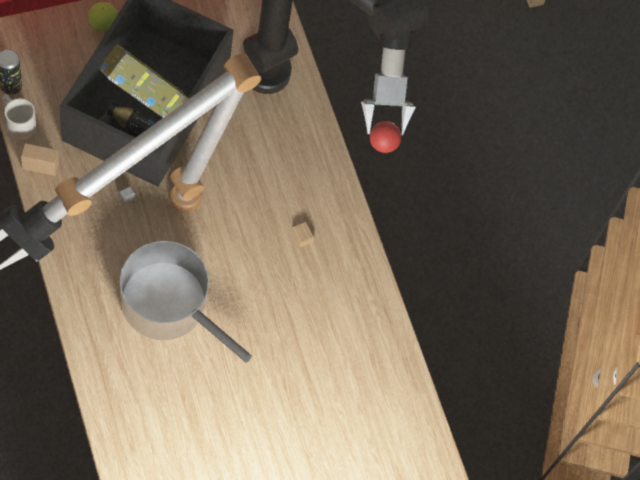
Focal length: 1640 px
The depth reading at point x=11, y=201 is 4.52 m.
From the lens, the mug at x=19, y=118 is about 3.93 m away.
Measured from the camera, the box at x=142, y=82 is 3.74 m away.
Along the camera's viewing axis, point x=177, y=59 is 4.04 m out.
